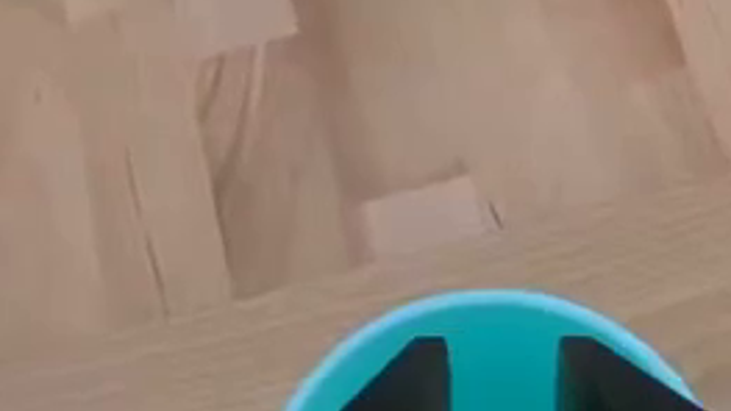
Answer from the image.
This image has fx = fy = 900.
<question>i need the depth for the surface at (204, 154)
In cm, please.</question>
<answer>35.0 cm</answer>
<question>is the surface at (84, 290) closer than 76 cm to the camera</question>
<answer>yes</answer>
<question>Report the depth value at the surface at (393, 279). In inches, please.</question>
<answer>10.9 in</answer>
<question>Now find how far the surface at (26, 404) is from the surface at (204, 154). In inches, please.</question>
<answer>4.5 in</answer>
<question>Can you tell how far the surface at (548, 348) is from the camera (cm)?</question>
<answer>17.8 cm</answer>
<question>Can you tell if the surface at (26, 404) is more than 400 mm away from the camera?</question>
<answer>no</answer>
